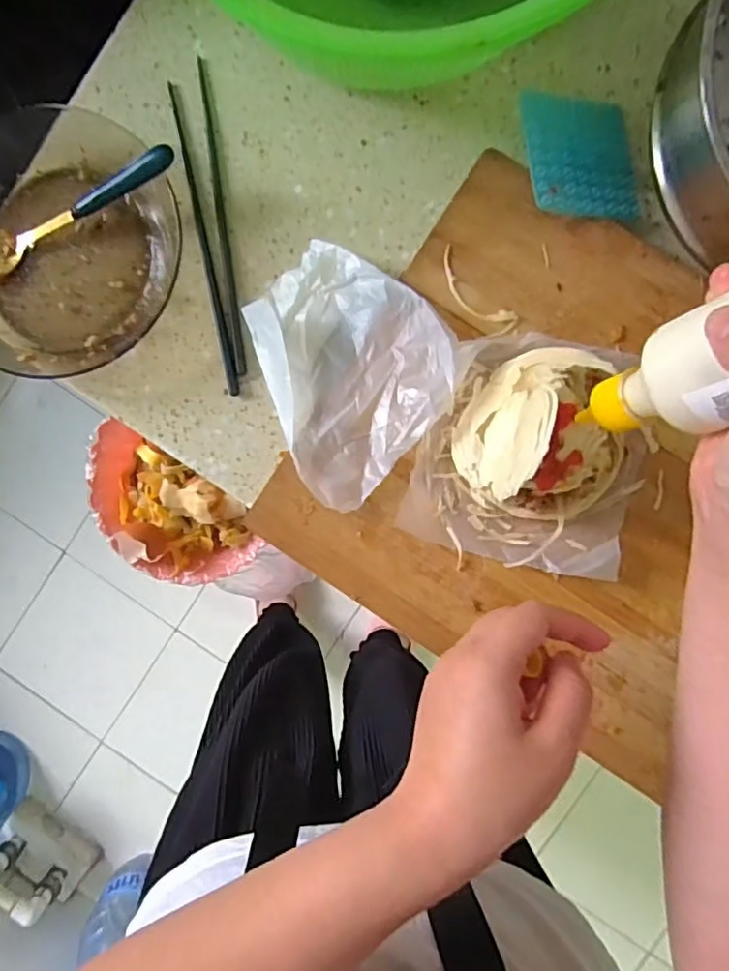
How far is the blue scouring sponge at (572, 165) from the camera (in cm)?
41.2
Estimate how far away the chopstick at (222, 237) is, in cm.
44.4
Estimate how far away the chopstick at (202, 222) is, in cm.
44.7
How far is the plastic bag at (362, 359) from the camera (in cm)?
41.2
